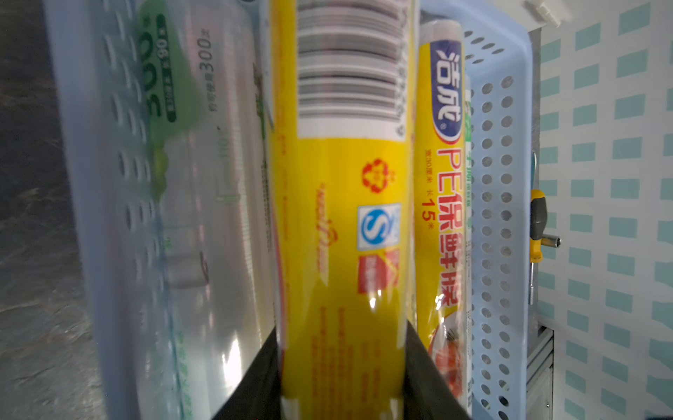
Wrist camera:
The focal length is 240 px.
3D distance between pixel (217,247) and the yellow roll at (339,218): 76 mm
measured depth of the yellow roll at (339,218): 55 mm
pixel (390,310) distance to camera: 60 mm
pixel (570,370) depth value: 462 mm
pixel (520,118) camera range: 191 mm
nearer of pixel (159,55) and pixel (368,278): pixel (368,278)
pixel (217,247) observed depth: 105 mm
